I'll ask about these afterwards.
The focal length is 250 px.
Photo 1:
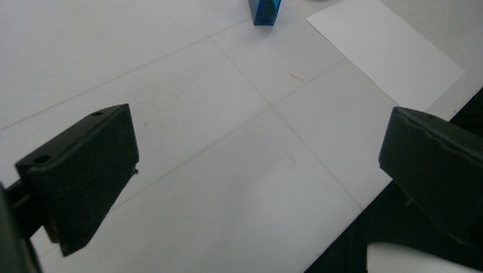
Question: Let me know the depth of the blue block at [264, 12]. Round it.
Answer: Roughly 0.24 m

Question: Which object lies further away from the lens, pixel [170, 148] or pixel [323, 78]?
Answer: Pixel [323, 78]

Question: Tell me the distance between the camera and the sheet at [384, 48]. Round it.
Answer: Roughly 0.26 m

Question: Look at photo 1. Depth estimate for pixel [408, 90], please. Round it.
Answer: Roughly 0.24 m

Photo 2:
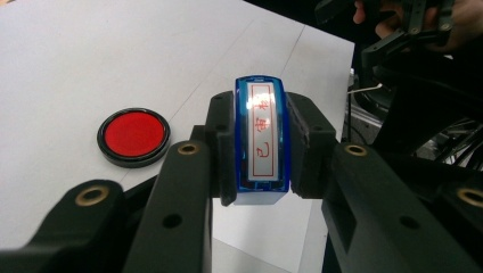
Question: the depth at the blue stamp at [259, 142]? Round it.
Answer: Roughly 0.09 m

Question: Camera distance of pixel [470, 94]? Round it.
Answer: Roughly 0.29 m

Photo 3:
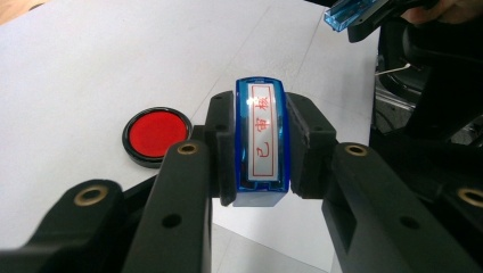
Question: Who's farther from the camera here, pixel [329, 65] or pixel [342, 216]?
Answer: Pixel [329, 65]

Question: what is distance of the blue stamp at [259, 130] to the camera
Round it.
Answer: Roughly 0.09 m

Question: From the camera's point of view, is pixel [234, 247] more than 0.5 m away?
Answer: No

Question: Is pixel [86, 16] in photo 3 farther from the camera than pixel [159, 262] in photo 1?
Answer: Yes

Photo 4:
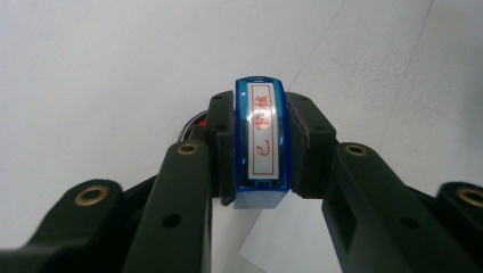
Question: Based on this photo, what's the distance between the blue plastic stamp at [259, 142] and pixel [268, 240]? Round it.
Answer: Roughly 0.11 m

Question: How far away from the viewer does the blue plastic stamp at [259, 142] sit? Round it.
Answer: Roughly 0.08 m

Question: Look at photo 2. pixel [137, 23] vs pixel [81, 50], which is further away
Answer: Pixel [137, 23]

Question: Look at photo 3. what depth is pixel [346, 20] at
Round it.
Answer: Roughly 0.23 m

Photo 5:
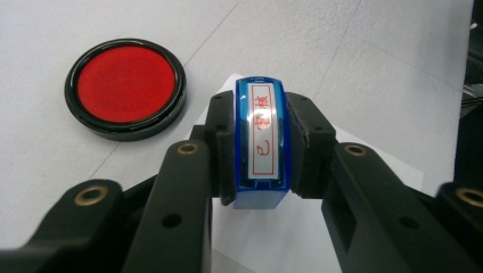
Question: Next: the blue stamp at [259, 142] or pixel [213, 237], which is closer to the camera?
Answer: The blue stamp at [259, 142]

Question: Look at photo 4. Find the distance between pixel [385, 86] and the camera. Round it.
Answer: Roughly 0.24 m

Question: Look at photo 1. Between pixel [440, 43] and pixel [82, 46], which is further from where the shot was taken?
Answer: Pixel [440, 43]

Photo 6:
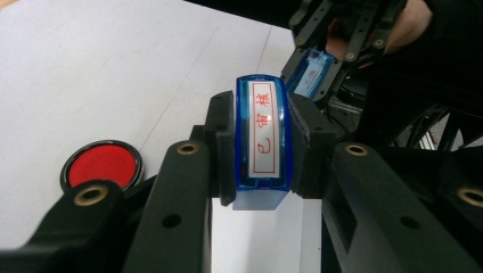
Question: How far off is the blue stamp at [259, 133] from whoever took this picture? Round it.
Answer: Roughly 0.08 m

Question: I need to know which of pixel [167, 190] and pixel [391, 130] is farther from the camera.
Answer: Pixel [391, 130]

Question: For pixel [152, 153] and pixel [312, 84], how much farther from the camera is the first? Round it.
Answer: Roughly 0.07 m

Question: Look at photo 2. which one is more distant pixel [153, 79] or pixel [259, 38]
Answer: Pixel [259, 38]

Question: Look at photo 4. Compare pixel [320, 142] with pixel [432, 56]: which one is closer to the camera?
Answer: Pixel [320, 142]

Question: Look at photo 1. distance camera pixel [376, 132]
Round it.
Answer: Roughly 0.22 m

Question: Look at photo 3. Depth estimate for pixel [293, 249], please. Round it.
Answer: Roughly 0.21 m

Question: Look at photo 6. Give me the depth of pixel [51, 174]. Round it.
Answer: Roughly 0.23 m

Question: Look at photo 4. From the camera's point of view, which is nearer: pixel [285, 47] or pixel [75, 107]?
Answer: Pixel [75, 107]

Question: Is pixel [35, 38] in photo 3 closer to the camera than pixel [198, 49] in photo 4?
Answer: No

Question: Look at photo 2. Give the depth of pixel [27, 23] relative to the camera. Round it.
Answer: Roughly 0.33 m

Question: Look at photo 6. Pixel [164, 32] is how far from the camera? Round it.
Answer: Roughly 0.40 m

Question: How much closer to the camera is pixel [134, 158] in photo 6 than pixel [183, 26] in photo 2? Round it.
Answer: 0.16 m

